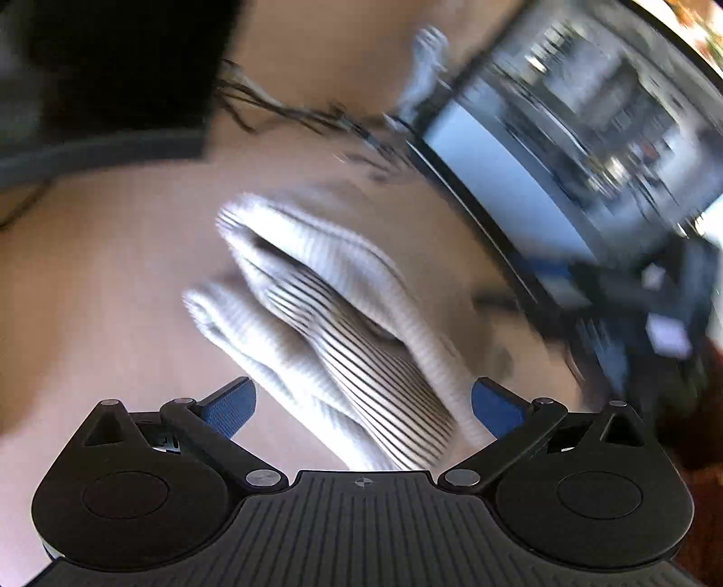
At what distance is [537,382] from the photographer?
34.7 centimetres

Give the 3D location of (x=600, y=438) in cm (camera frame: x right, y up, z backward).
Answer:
(5.9, -3.5, -6.3)

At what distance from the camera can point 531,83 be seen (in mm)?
341

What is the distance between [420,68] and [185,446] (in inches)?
20.21

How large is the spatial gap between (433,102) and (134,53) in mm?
444

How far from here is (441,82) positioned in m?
0.421

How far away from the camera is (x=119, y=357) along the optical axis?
0.156 m

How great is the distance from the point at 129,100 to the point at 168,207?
14.0 cm

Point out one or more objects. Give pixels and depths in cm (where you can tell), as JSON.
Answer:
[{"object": "folded striped garment", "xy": [343, 343]}, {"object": "wooden desk", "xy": [112, 280], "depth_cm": 17.6}, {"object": "monitor", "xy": [565, 149], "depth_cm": 34.7}]

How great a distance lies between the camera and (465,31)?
1.225 ft

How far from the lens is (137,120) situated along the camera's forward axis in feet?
0.362

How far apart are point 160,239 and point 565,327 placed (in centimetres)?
44.4

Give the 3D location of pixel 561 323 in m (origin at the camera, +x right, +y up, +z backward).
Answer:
(0.250, -0.035, -0.378)

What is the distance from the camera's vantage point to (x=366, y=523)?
4.9 cm

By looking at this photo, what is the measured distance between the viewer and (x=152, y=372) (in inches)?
6.43

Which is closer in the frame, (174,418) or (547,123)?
(174,418)

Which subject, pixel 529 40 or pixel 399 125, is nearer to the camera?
pixel 529 40
